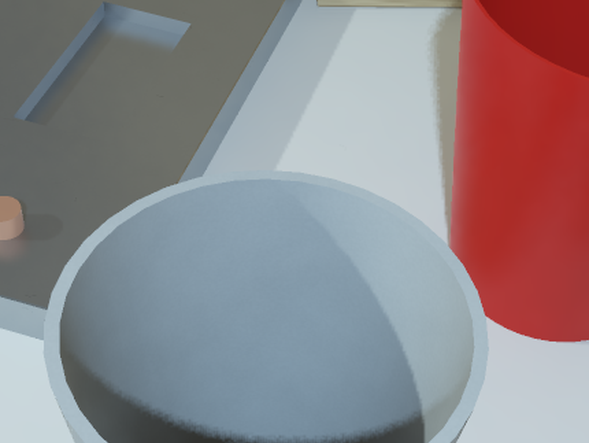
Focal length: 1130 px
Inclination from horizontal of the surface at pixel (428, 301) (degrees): 83°
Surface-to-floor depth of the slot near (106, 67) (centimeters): 0.7 cm
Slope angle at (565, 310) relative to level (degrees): 84°
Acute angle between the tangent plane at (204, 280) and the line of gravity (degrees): 7°
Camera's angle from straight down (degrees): 44°
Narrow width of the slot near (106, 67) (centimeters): 3.7 cm
